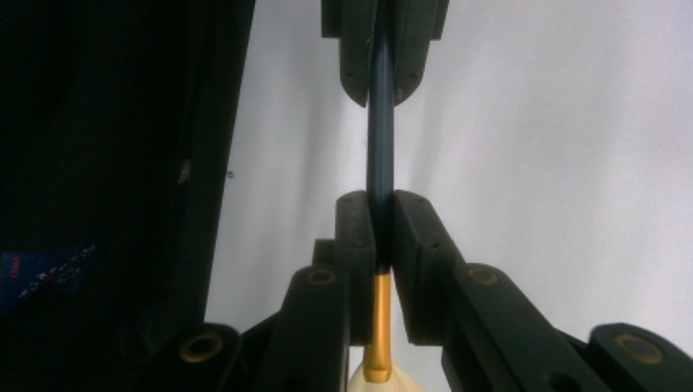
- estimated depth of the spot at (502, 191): 16.8 centimeters
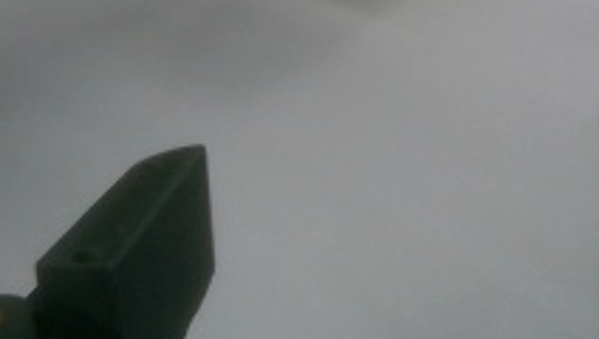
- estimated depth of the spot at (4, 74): 37.9 centimeters
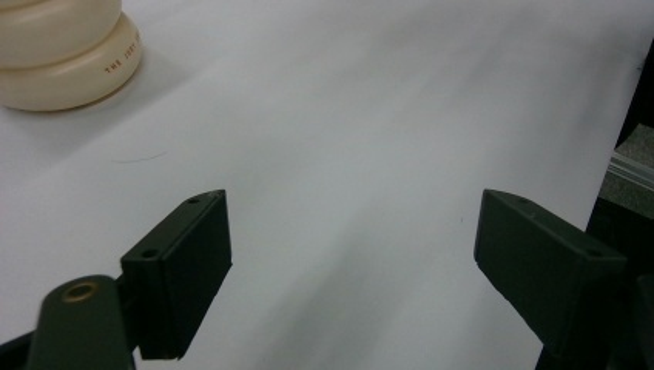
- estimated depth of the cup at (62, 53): 18.8 centimeters
